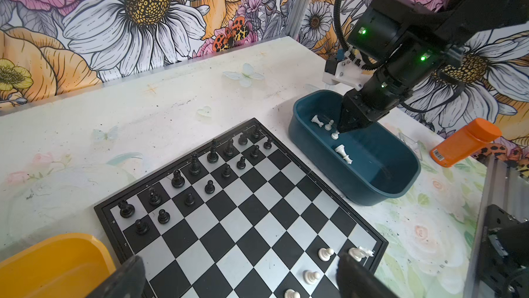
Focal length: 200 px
sideways and vertical correction to aim the gripper at the yellow tray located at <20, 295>? Roughly is fine. Answer in a sentence.
Jog 24 cm left and 13 cm down.
How far left/right must the TCP travel to sit in line with the white pawn located at <324, 253>? Roughly is fine. Answer in a sentence.
It comes to 12 cm right.
If the end effector travels 9 cm straight along where it's pointed, does it stop short of the yellow tray? Yes or no?
No.
What's the forward offset of the board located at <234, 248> from the fingertips along the tool axis? Roughly is fine. Tell me briefly.
13 cm ahead.
